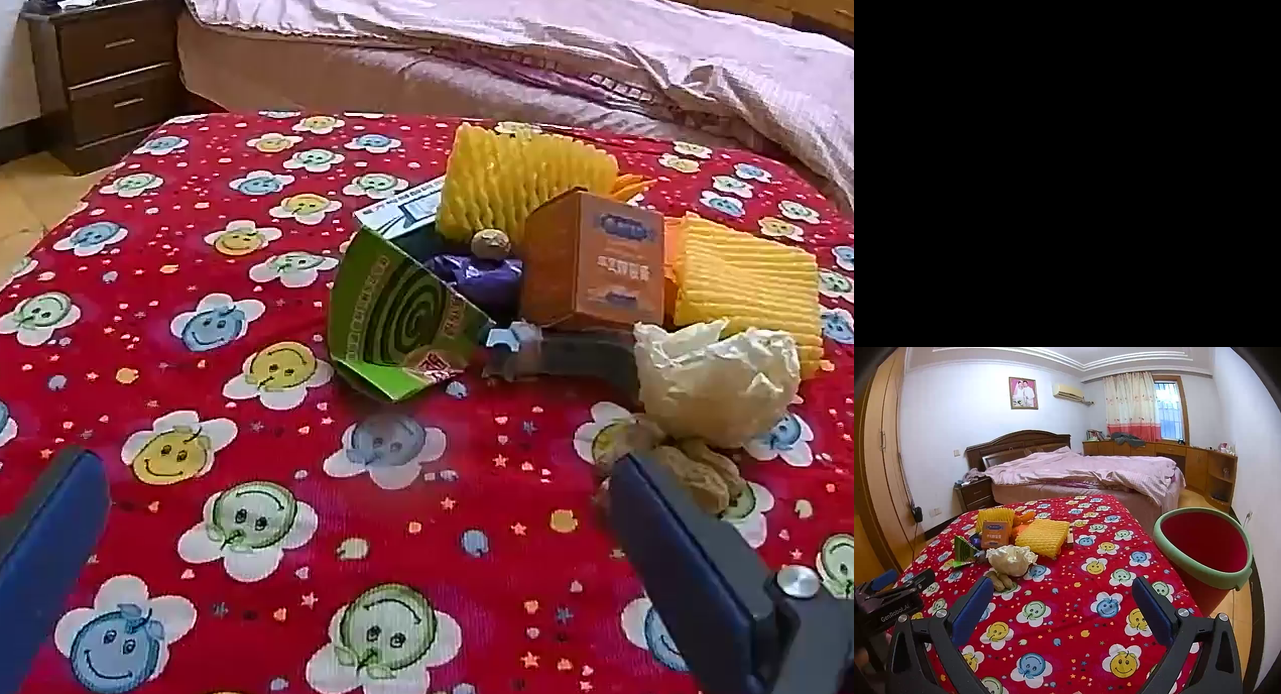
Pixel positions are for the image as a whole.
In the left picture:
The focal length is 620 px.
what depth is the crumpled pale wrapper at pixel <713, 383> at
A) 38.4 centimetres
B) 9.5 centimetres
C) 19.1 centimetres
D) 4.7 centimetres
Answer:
C
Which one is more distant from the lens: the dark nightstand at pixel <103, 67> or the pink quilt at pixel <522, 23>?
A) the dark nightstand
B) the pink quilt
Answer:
A
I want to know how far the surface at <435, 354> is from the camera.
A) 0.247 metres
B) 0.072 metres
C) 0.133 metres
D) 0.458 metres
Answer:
A
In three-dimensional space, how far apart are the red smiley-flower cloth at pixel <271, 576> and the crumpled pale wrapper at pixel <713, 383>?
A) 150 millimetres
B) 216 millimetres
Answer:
A
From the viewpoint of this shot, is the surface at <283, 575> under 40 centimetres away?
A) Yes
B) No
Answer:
A
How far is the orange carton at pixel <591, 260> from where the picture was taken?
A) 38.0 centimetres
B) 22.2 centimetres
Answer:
B
